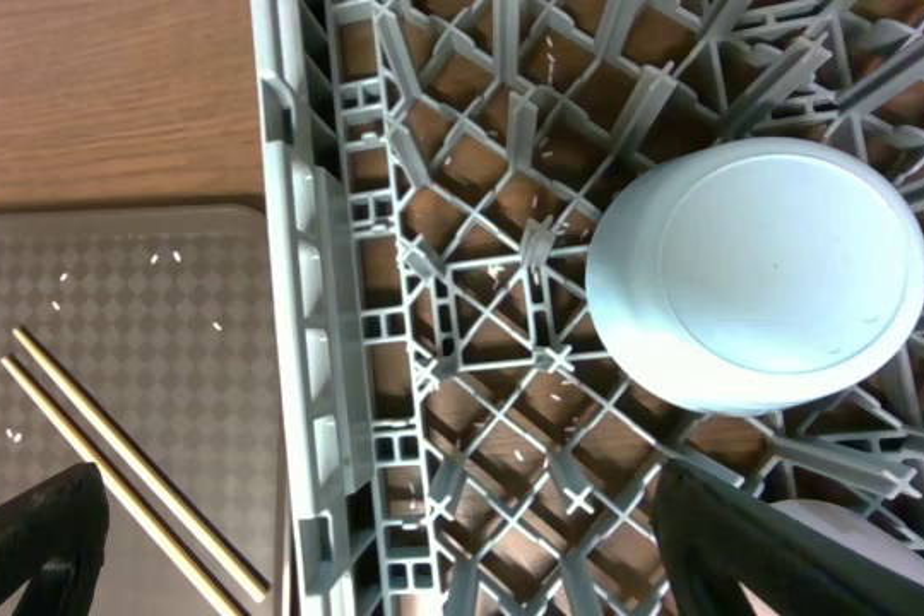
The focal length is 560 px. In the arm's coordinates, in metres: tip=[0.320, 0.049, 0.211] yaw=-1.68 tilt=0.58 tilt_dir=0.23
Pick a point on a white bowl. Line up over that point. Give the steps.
White bowl: pixel (758, 259)
Where the gripper would land: (468, 413)
Error right in the image ~ 0.111 m
Error up in the image ~ 0.063 m
Image right, in the arm's axes = (cos(yaw), sin(yaw)) = (cos(-1.68), sin(-1.68)) = (-0.109, -0.994)
Image up, in the arm's axes = (-sin(yaw), cos(yaw)) = (0.994, -0.109)
Move = error right * image right + error up * image up = 0.111 * (-0.109, -0.994) + 0.063 * (0.994, -0.109) = (0.051, -0.117) m
New position = tip + move = (0.320, 0.049) + (0.051, -0.117) = (0.371, -0.068) m
Distance to move = sqrt(0.051**2 + (-0.117)**2) = 0.128 m
Lined up already (within 0.02 m)? 0.128 >= 0.02, so no
